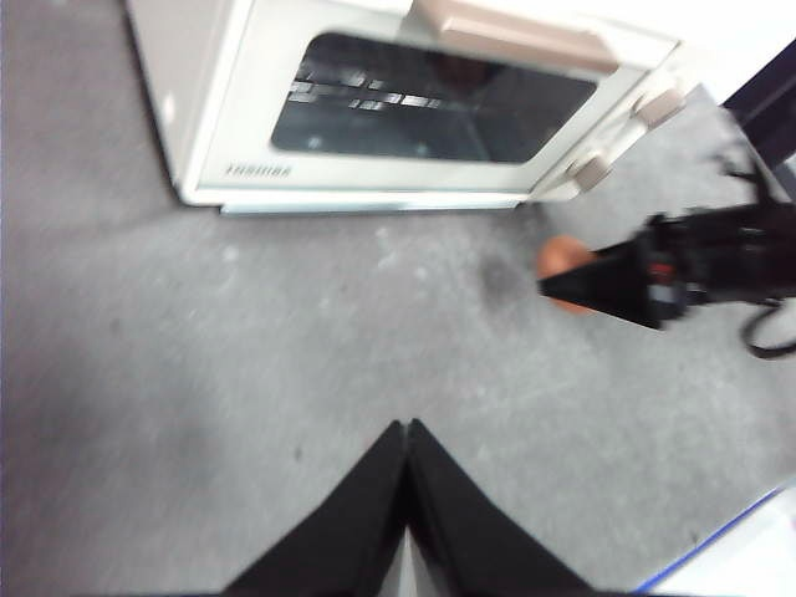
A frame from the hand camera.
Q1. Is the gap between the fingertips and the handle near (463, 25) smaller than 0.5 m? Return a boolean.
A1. True

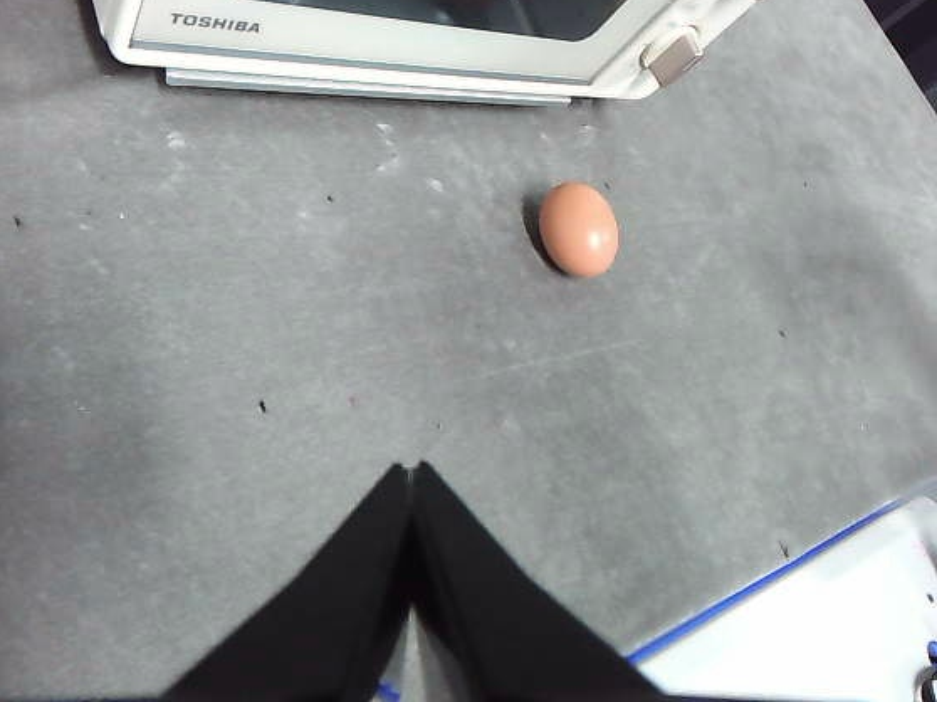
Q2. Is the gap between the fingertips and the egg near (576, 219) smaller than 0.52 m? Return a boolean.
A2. True

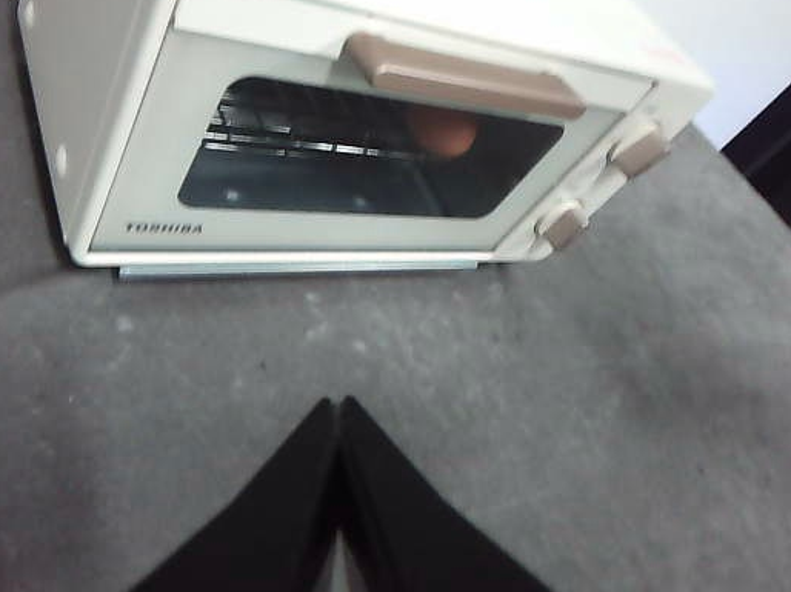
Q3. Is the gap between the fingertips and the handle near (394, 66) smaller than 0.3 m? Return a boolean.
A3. True

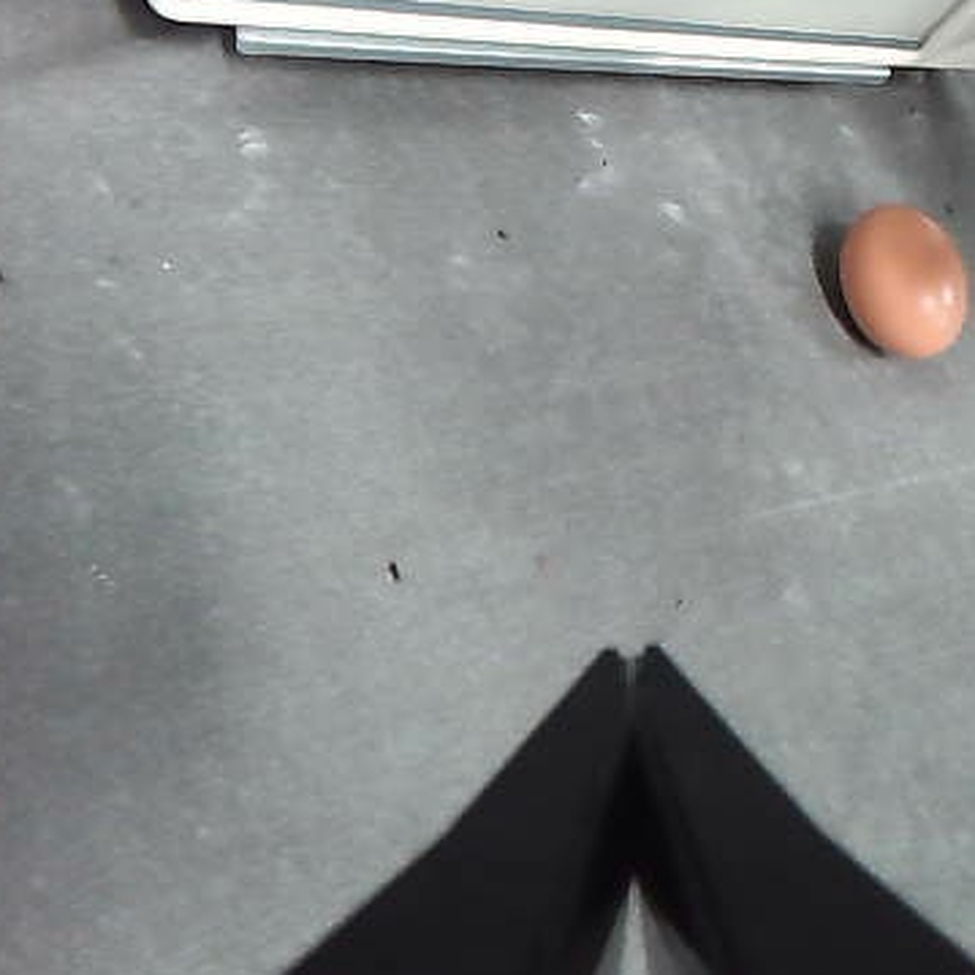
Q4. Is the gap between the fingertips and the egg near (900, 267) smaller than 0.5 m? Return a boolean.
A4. True

